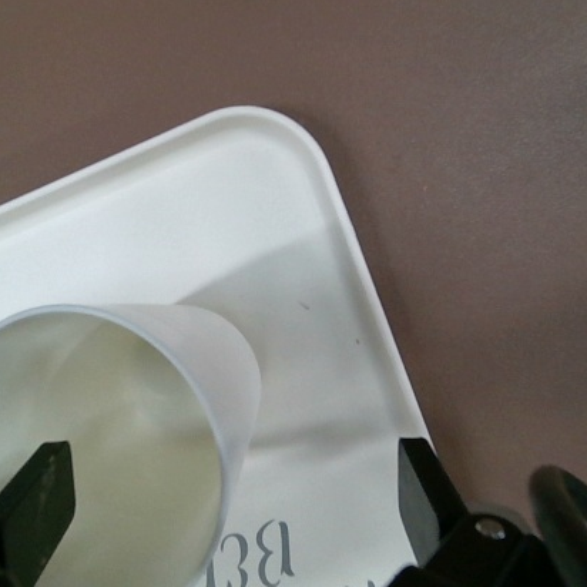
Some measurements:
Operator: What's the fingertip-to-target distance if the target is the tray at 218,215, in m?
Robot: It's 0.085 m.
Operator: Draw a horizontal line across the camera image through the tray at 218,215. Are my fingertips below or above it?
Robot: In the camera image, the fingertips are below the tray at 218,215.
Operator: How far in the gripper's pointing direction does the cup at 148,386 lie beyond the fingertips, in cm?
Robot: Approximately 4.5 cm.
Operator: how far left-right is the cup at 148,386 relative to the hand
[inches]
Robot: About 1.4 in to the left.
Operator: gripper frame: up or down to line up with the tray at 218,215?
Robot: The gripper should go up.
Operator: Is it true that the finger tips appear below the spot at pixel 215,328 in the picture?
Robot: Yes.
